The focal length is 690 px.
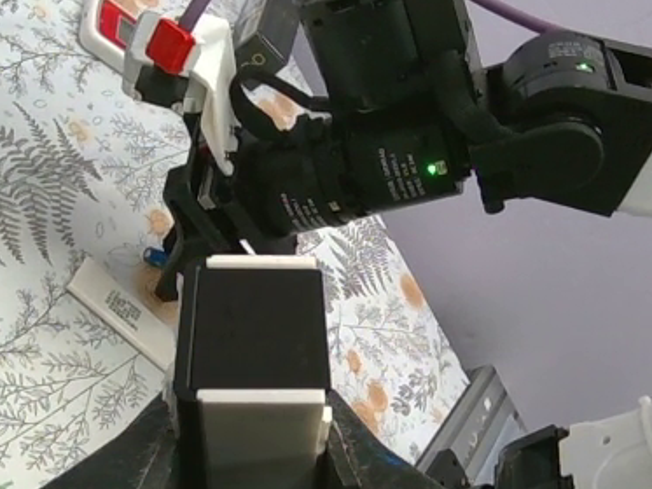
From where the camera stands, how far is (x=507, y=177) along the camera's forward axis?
32.7cm

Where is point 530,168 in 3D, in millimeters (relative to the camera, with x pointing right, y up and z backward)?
(91, 33, -321)

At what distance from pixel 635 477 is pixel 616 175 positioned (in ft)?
0.768

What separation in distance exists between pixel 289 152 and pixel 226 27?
6.9cm

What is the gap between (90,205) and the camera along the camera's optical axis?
43.3 cm

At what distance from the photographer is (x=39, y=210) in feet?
1.308

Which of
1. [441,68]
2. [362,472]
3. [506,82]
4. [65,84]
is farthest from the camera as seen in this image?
[65,84]

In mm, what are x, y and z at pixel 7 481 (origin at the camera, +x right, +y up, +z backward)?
(-153, -113, -307)

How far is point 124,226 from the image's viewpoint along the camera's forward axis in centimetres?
44.9

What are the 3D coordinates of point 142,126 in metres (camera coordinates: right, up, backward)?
(-0.137, 0.087, -0.511)

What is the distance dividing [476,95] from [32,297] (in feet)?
0.825

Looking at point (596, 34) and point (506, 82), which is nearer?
point (506, 82)

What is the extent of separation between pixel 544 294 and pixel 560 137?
503mm

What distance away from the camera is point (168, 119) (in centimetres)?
54.1

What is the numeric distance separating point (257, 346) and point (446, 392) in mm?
645

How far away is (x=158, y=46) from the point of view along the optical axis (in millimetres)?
316

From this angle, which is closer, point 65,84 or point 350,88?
point 350,88

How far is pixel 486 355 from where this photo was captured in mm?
826

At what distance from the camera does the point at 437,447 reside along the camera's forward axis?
653 millimetres

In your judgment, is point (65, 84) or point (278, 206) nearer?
point (278, 206)

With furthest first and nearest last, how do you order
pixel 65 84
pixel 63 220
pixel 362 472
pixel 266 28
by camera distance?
pixel 266 28 → pixel 65 84 → pixel 63 220 → pixel 362 472

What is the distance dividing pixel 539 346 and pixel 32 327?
1.973ft

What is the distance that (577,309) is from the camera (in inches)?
30.40
